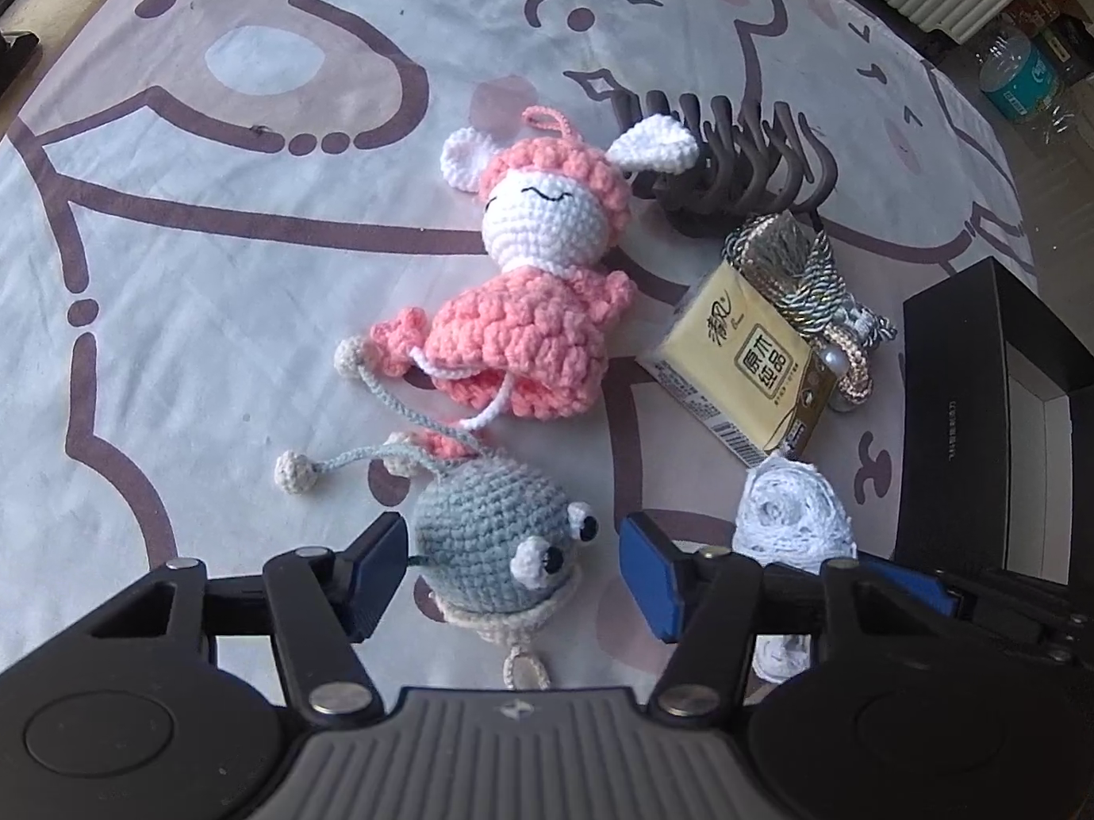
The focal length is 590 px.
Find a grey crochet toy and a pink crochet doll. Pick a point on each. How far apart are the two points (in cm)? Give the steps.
Grey crochet toy: pixel (497, 530), depth ≈ 15.7 cm
Pink crochet doll: pixel (518, 344), depth ≈ 17.1 cm
Offset in the image plane ≈ 5.2 cm
Depth offset = 17.1 - 15.7 = 1.4 cm
Straight-line distance = √(offset in the image plane² + depth offset²) = √(5.2² + 1.4²) = 5.4 cm
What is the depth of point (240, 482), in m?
0.19
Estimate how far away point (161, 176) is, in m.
0.21
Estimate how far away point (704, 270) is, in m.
0.25
